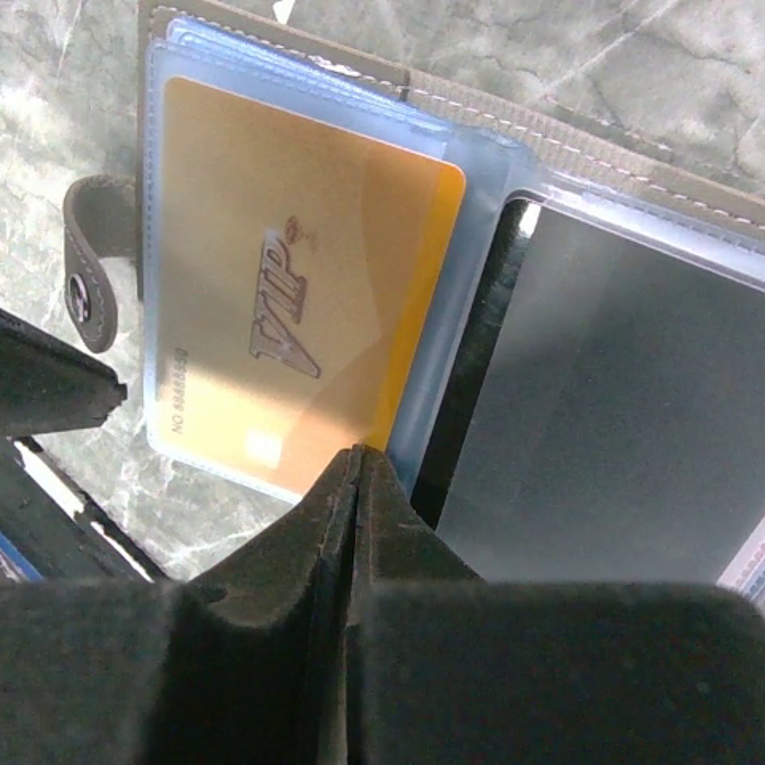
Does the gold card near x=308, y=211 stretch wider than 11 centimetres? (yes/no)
no

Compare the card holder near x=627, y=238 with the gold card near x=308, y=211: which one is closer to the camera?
Closer: the card holder

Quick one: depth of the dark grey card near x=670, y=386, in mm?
Depth: 107 millimetres.

